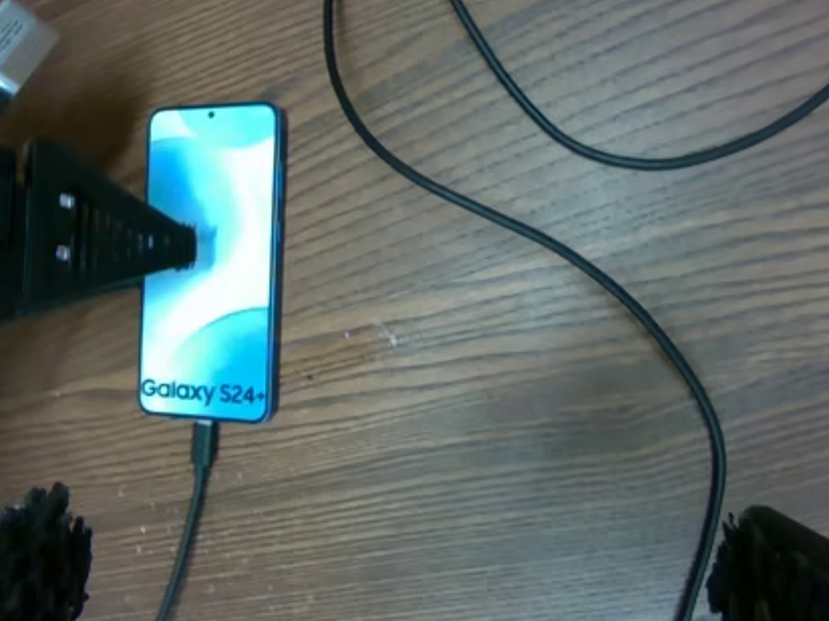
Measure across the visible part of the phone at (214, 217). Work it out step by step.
True size ≈ 15.7 cm
Edge pixels: (207, 418), (218, 105)
Apparent size = √((218 - 207)² + (418 - 105)²) = 313 px
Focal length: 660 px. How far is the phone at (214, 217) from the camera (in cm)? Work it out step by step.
Depth = focal length · true size / apparent size = 660 · 15.7 / 313 = 33.1 cm
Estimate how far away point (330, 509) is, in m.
0.32
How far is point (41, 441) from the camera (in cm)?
35.9
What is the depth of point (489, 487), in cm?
29.9
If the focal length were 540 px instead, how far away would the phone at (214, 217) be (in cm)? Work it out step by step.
Depth = focal length · true size / apparent size = 540 · 15.7 / 313 = 27.1 cm
